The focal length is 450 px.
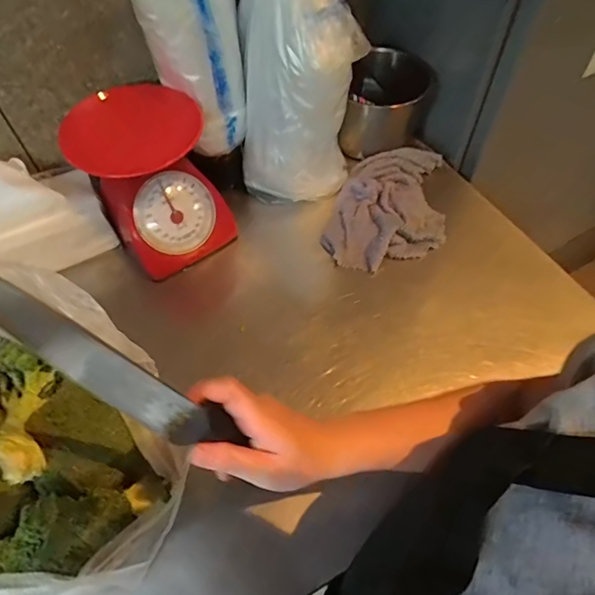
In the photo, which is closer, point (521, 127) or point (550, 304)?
point (550, 304)

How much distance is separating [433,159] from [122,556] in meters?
0.645

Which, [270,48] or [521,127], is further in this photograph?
[521,127]

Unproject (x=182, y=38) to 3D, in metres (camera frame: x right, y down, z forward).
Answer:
(-0.126, -0.284, 0.497)

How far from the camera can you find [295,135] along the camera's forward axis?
0.582 m

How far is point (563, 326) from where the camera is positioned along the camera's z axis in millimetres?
560

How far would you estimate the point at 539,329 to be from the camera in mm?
558

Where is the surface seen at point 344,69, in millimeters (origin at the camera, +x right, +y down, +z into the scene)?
(52, -254, 505)

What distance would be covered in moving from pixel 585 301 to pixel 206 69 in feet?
1.798

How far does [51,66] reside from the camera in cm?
53.3

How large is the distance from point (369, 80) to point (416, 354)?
1.550 ft

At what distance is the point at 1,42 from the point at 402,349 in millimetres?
572

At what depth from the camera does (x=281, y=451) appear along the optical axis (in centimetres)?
30.8

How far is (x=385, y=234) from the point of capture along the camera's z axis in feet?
2.016

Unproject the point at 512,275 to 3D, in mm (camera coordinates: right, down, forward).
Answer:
(277, -28, 584)

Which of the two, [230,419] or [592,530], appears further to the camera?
[230,419]

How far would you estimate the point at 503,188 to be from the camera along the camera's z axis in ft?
3.405

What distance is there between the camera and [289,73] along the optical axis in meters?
0.503

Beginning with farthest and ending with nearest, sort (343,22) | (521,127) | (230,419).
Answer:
(521,127) → (343,22) → (230,419)

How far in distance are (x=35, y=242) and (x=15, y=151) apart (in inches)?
4.80

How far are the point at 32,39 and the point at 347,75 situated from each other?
35.4 cm

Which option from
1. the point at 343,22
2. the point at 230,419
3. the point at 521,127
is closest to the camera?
the point at 230,419

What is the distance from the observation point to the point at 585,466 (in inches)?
8.55
